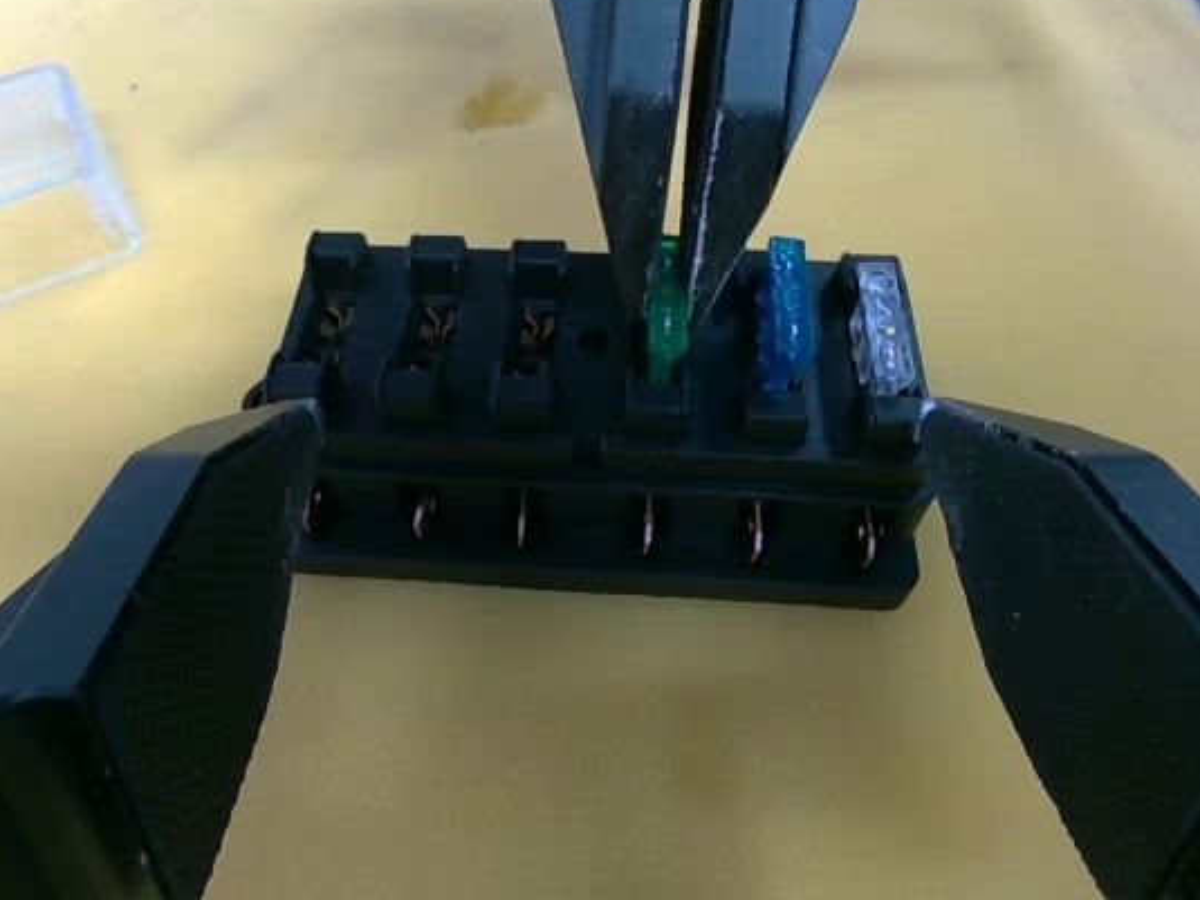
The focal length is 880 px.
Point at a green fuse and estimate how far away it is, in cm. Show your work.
Pixel: (667, 317)
Edge pixels: (669, 239), (669, 380)
Size in pixels = 380 - 239 = 141 px
Real size: about 1.7 cm
Distance = focal length * real size / size in pixels = 880 * 1.7 / 141 = 10.6 cm
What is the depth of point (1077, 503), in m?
0.071
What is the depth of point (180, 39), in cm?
20.1
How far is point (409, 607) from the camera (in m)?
0.120
